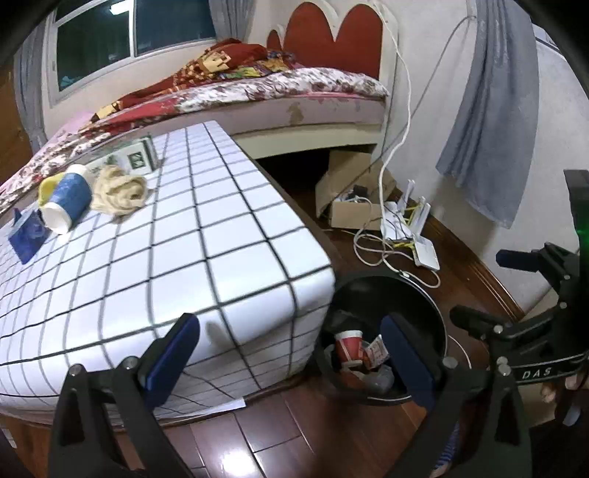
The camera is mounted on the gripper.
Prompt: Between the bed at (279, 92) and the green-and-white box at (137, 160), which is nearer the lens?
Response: the green-and-white box

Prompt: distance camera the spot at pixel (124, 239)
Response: 17.5 centimetres

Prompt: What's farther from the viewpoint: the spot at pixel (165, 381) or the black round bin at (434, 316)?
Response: the black round bin at (434, 316)

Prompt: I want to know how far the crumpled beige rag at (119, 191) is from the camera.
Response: 19.4 centimetres

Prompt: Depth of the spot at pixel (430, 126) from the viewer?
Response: 64.3 centimetres

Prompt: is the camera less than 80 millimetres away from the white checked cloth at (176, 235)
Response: no

